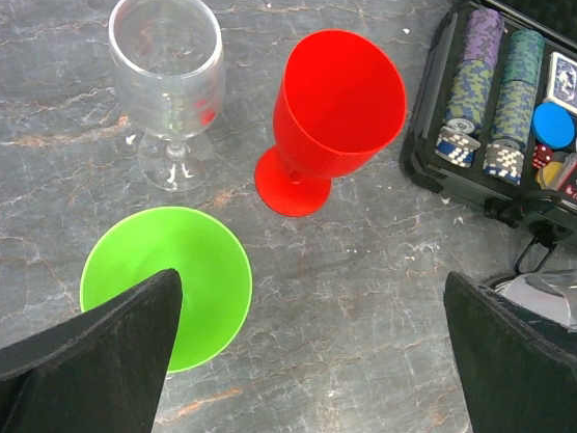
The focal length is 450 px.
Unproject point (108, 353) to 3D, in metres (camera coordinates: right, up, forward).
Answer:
(-0.039, -0.030, 0.099)

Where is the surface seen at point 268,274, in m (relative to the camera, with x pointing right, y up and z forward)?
(-0.017, -0.052, 0.405)

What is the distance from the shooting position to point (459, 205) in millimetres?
463

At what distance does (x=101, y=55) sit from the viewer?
426 mm

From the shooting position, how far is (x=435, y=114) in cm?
42.3

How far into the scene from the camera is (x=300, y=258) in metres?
0.41

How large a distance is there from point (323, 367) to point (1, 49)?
1.296ft

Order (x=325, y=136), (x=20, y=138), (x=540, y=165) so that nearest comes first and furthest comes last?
(x=325, y=136) < (x=20, y=138) < (x=540, y=165)

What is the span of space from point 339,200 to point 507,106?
19.1cm

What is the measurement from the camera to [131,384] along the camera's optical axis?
0.363 ft

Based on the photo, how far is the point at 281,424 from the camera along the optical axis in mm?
374

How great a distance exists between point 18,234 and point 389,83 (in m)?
0.31

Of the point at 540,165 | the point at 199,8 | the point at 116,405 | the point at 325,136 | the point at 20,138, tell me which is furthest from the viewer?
the point at 540,165

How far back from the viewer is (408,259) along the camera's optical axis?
436 millimetres

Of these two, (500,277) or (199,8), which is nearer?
(199,8)

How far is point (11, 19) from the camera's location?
41.8 cm

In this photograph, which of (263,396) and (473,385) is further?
(263,396)

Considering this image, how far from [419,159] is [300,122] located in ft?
0.43

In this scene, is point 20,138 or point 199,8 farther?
point 20,138

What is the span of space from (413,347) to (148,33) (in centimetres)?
33.7

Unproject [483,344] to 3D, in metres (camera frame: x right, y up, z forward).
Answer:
(0.050, -0.033, 0.111)

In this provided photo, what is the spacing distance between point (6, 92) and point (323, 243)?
30.3cm

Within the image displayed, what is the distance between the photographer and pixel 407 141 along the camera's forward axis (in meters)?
0.46
